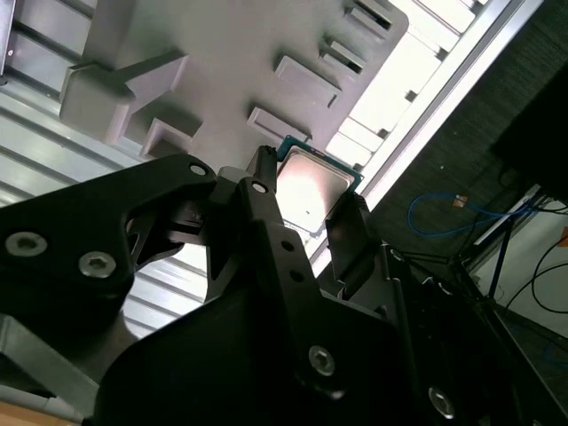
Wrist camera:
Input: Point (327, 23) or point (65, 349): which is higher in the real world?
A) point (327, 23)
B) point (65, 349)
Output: B
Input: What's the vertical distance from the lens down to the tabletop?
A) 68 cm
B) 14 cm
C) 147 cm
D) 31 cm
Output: D
